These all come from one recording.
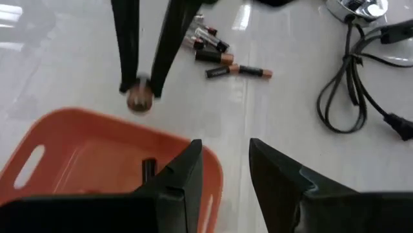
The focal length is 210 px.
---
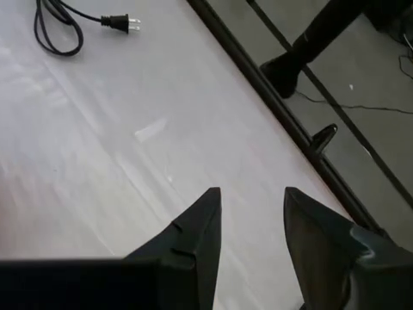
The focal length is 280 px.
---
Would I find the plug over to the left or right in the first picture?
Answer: right
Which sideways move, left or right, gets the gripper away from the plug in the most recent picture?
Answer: right
